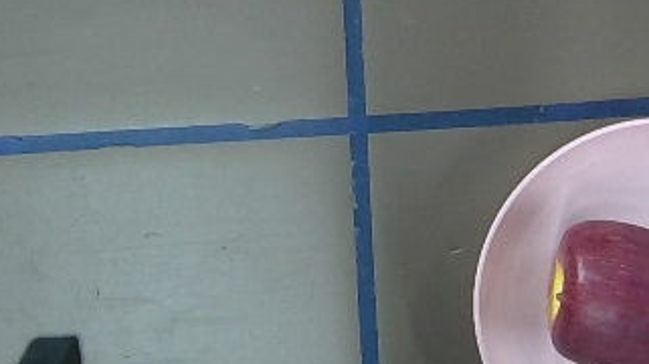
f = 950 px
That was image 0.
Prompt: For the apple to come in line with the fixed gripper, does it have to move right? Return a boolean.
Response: False

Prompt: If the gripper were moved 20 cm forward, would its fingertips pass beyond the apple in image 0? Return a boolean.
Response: False

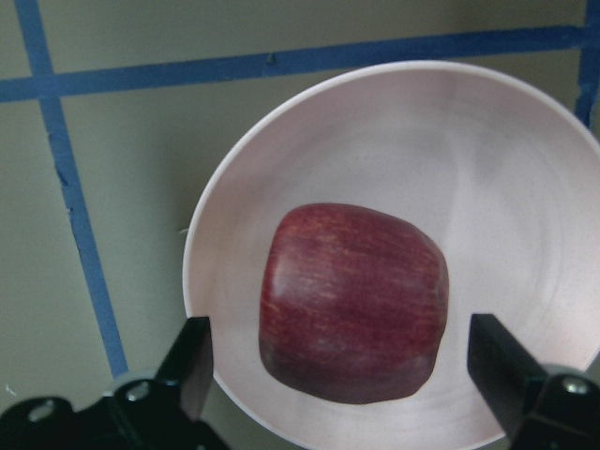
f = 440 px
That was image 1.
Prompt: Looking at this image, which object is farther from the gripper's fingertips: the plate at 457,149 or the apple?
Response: The plate

